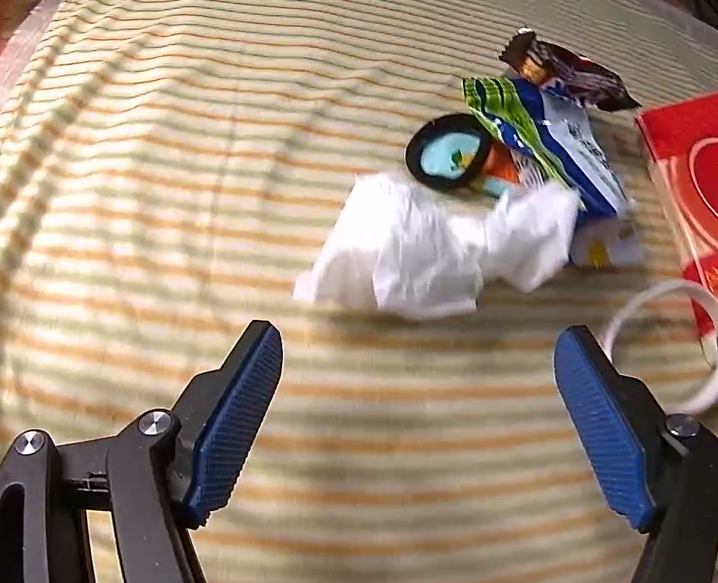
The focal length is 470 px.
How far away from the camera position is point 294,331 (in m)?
0.157

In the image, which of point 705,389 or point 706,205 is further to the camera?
point 706,205

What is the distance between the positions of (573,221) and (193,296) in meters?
0.130

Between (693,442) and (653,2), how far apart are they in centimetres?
48.4

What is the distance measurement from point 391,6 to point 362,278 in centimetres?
19.1

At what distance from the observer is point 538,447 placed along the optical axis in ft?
0.504

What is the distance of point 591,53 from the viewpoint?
261 mm

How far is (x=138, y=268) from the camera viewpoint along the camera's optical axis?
0.508 ft

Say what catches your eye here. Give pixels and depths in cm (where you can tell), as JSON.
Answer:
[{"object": "white ring", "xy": [697, 349]}, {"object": "dark wrapper", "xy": [568, 69], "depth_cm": 18.5}, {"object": "blue-green wrapper", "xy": [553, 141], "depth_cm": 18.6}]

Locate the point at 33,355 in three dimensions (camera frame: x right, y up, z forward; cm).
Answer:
(-11.4, -2.7, 13.4)

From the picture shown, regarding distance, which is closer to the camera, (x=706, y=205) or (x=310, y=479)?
(x=310, y=479)

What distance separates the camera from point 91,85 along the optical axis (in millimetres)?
181

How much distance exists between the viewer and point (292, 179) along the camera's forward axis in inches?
7.11

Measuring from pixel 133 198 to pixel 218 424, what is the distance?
0.383 ft

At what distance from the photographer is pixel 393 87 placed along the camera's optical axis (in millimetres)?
209

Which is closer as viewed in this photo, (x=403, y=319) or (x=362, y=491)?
(x=362, y=491)

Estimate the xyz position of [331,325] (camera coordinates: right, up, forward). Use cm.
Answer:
(-0.9, -1.2, 16.0)

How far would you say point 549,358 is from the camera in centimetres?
16.8
